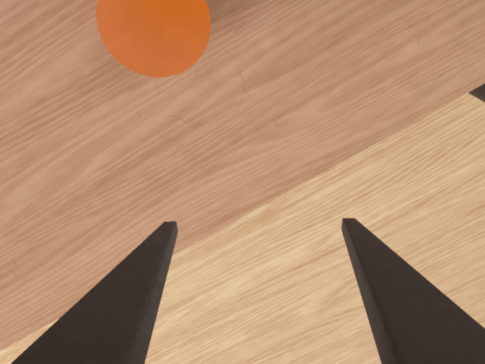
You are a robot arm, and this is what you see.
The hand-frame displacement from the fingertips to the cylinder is 45 millimetres left, 31 millimetres up and 105 millimetres forward.
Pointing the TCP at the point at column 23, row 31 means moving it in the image up.
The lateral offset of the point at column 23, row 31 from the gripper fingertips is 123 millimetres left.
